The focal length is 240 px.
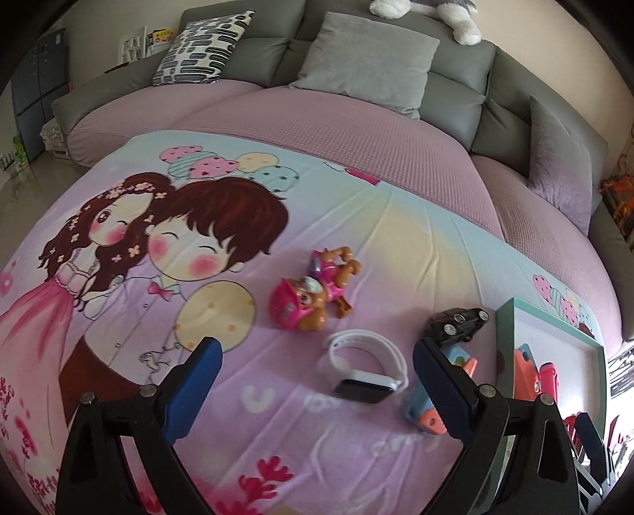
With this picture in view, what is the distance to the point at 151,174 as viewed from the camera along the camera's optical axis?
0.248m

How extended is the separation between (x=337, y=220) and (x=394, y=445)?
0.696ft

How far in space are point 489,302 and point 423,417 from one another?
160 millimetres

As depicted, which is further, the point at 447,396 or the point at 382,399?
the point at 382,399

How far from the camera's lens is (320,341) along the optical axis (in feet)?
0.579

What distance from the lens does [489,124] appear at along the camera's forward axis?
58.4 centimetres

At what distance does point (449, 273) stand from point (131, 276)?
315 millimetres

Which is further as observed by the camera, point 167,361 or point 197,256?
point 197,256

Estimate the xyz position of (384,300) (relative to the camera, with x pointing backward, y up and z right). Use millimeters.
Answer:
(-203, -23, 59)

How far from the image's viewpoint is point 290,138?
0.375 m

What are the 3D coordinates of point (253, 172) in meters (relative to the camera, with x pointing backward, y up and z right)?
(-0.276, 0.125, -0.078)

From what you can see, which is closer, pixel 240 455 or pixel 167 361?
pixel 240 455

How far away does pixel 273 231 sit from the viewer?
8.87 inches

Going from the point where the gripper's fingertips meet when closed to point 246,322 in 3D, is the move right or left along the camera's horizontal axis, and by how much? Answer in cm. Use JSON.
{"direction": "left", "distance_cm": 5.2}

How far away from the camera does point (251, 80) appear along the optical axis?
72.1cm

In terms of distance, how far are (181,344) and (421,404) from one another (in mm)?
176

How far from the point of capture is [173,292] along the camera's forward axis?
0.584ft

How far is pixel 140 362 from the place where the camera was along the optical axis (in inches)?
5.48

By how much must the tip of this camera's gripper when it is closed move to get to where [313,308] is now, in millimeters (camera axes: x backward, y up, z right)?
(-30, 11, -2)

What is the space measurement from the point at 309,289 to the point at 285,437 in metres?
0.102

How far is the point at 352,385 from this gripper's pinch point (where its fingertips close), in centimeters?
4.1

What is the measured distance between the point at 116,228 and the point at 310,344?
9.27 inches

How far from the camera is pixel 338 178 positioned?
0.978ft

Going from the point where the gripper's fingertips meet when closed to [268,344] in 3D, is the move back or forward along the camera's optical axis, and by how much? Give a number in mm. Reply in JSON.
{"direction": "forward", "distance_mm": 39}

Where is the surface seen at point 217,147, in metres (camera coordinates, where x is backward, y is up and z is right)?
(-0.310, 0.189, -0.148)

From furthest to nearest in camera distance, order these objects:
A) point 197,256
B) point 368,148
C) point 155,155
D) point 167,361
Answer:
point 368,148 → point 155,155 → point 197,256 → point 167,361

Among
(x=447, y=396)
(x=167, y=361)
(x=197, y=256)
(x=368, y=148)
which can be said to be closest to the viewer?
(x=447, y=396)
